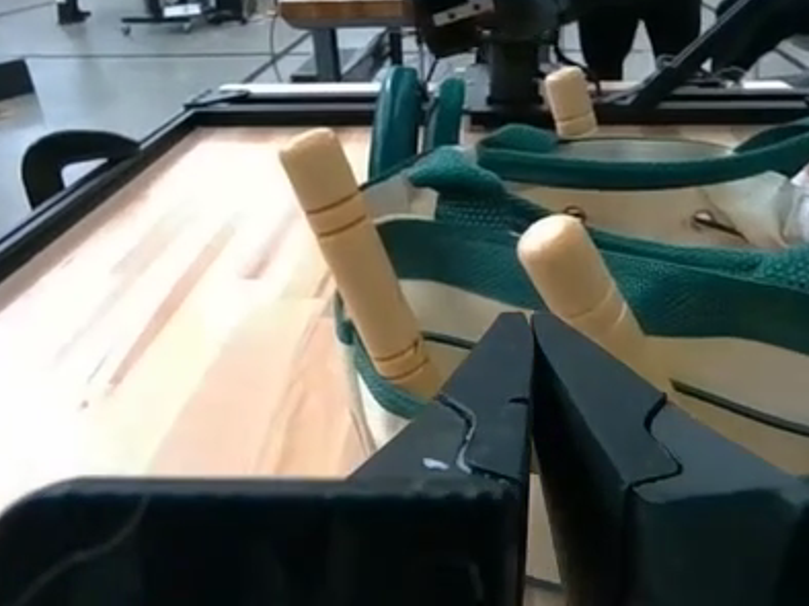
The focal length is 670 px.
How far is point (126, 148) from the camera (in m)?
0.63
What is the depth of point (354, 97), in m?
0.80
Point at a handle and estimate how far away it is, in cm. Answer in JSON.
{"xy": [315, 163], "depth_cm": 17.7}
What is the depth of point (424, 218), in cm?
19.4
